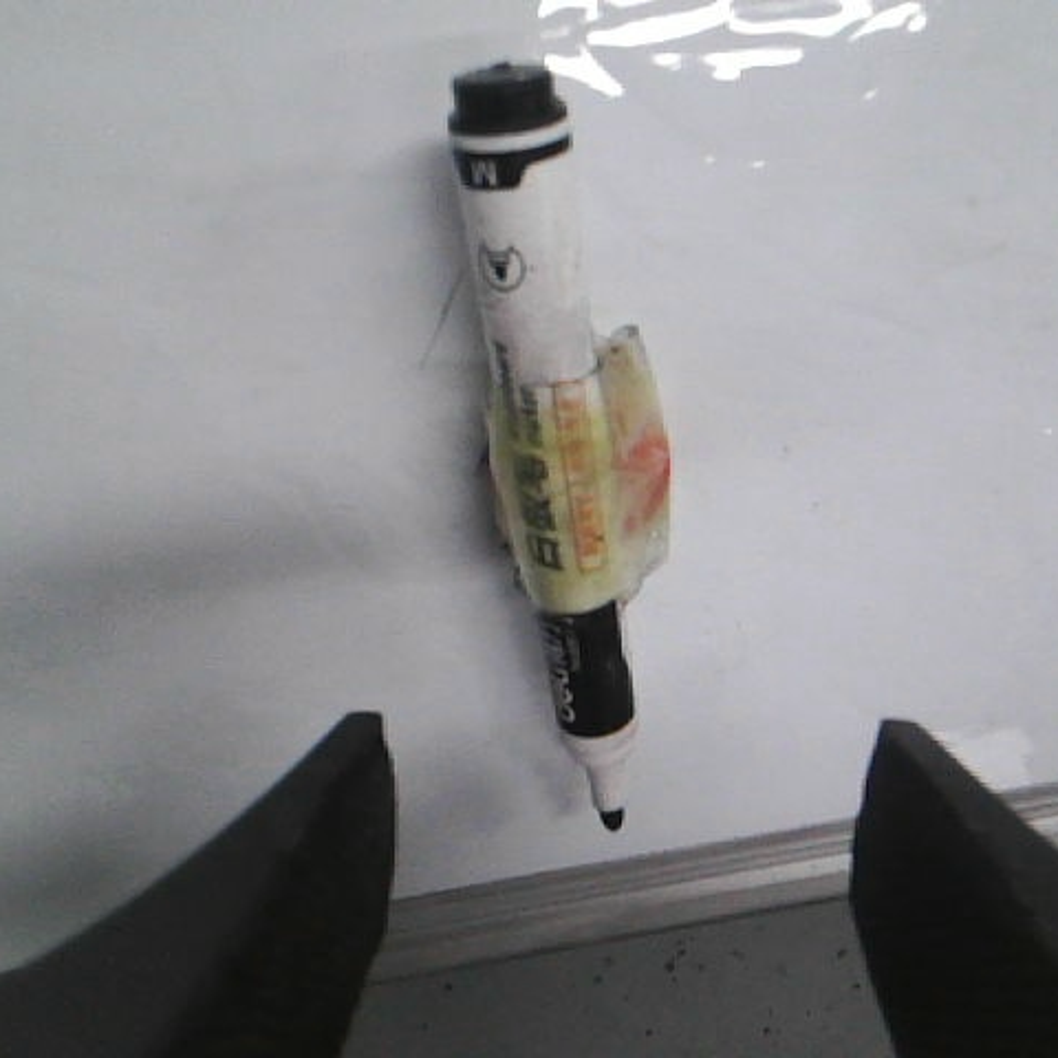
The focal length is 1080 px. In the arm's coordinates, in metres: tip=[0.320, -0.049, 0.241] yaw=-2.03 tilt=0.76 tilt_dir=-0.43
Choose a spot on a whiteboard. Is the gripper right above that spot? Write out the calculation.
Whiteboard: at (968, 274)
Going straight down, the gripper lands at: (618, 875)
Gap right in the image ~ 0.057 m
Gap up in the image ~ 0.094 m
Image right, in the arm's axes = (cos(yaw), sin(yaw)) = (cos(-2.03), sin(-2.03)) = (-0.443, -0.896)
Image up, in the arm's axes = (-sin(yaw), cos(yaw)) = (0.896, -0.443)
Move = gap right * image right + gap up * image up = 0.057 * (-0.443, -0.896) + 0.094 * (0.896, -0.443) = (0.059, -0.093) m
Goal = tip + move = (0.320, -0.049) + (0.059, -0.093) = (0.379, -0.142) m
Length of the move = sqrt(0.059**2 + (-0.093)**2) = 0.110 m
Lined up (within 0.02 m)? 0.110 >= 0.02, so no
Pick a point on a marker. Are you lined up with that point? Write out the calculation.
Marker: at (552, 446)
Going straight down, the gripper lands at: (618, 875)
Gap right in the image ~ -0.012 m
Gap up in the image ~ 0.054 m
Image right, in the arm's axes = (cos(yaw), sin(yaw)) = (cos(-2.03), sin(-2.03)) = (-0.443, -0.896)
Image up, in the arm's axes = (-sin(yaw), cos(yaw)) = (0.896, -0.443)
Move = gap right * image right + gap up * image up = -0.012 * (-0.443, -0.896) + 0.054 * (0.896, -0.443) = (0.054, -0.013) m
Goal = tip + move = (0.320, -0.049) + (0.054, -0.013) = (0.374, -0.062) m
Length of the move = sqrt(0.054**2 + (-0.013)**2) = 0.056 m
Lined up (within 0.02 m)? 0.056 >= 0.02, so no
